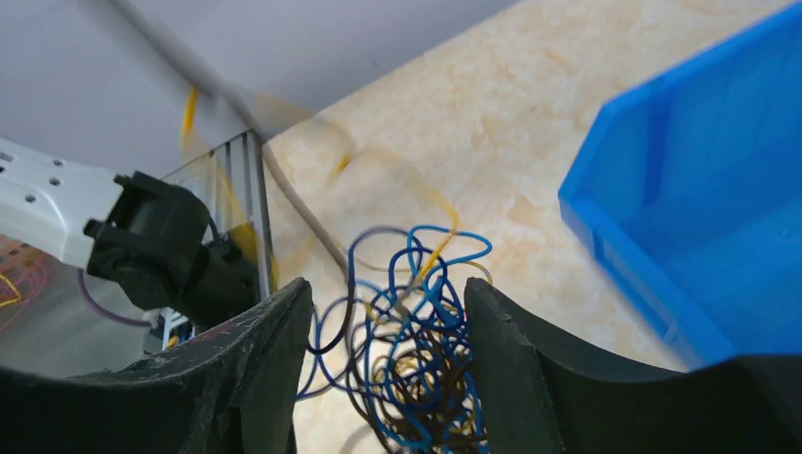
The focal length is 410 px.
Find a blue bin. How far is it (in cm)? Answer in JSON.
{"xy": [680, 191], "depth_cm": 30.5}
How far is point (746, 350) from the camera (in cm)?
23.3
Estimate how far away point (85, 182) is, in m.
0.300
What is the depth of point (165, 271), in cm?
31.7
